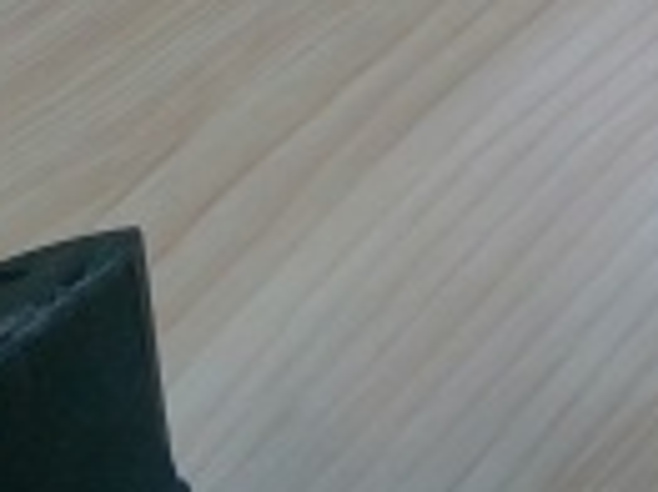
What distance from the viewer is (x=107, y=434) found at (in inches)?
3.33

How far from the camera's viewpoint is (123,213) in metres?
0.186

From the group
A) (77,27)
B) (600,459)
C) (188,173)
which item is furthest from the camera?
(77,27)

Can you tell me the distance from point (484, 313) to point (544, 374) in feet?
0.044

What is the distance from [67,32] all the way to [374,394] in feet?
0.314

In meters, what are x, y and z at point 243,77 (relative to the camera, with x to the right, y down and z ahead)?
(-0.014, -0.029, 0.196)

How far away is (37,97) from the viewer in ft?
0.671

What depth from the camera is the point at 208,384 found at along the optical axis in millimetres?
165

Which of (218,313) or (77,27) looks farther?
(77,27)

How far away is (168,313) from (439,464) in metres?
0.049

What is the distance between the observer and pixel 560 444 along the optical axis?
0.146m

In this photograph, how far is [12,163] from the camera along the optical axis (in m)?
0.198

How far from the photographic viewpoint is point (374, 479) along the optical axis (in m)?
0.150

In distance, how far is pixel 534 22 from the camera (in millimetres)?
186

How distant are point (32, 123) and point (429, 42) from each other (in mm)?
69

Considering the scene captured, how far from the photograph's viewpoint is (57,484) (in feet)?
0.261

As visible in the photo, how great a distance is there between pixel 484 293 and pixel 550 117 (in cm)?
3.3

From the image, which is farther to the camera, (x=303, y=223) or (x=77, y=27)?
(x=77, y=27)

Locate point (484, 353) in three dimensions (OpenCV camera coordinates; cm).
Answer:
(2.2, 1.5, 15.6)

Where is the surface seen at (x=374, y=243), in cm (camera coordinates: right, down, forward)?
(0.7, 0.0, 17.1)

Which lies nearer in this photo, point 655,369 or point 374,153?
point 655,369

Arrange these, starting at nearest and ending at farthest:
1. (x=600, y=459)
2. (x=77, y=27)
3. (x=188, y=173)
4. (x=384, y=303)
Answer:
(x=600, y=459) → (x=384, y=303) → (x=188, y=173) → (x=77, y=27)

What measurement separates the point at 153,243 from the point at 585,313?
69 mm
